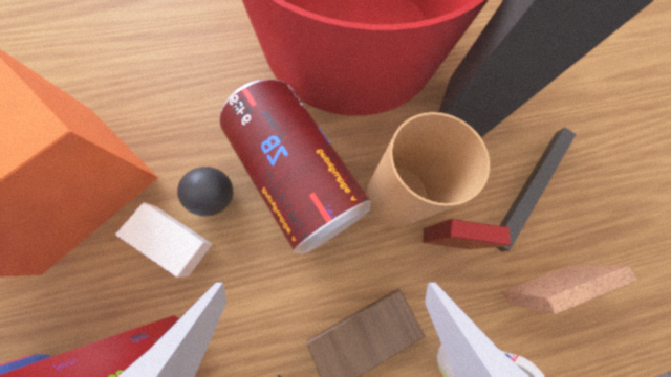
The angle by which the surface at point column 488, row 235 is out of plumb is 89 degrees.
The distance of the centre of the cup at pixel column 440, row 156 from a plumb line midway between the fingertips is 95 millimetres.
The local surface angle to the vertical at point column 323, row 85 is 5 degrees.
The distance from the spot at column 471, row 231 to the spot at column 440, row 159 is 55 millimetres.
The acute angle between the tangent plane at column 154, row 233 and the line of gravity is 90 degrees.
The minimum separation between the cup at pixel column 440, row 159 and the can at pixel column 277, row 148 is 6 millimetres.
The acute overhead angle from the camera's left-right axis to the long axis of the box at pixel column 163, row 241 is 31 degrees.
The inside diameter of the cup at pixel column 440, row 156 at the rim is 54 millimetres.
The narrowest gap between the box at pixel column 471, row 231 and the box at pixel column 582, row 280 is 40 millimetres.
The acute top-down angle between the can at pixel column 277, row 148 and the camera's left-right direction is 57 degrees.
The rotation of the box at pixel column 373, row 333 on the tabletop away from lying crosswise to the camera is 26 degrees.
